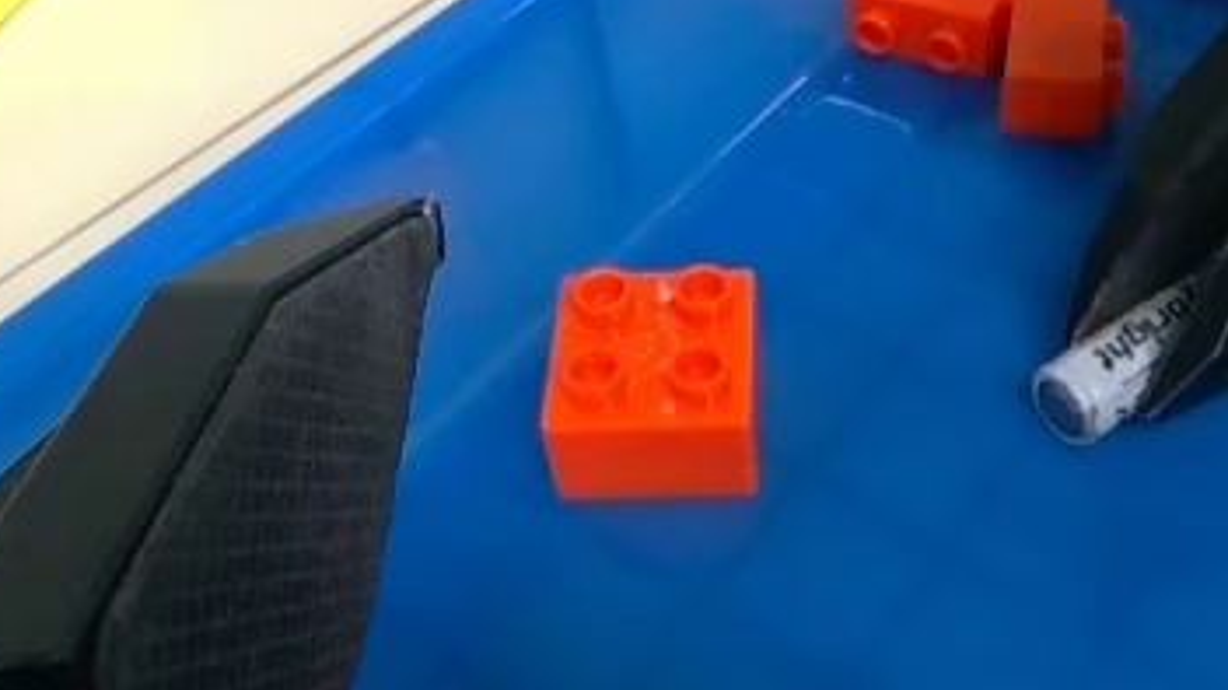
Question: open gripper how much for the orange brick at pixel (652, 380)?
A) 0.030 m B) 0.048 m C) 0.077 m
Answer: A)

Question: How far does the camera sit from the orange brick at pixel (652, 380)?
A) 0.374 m B) 0.112 m C) 0.682 m D) 0.205 m
Answer: D)

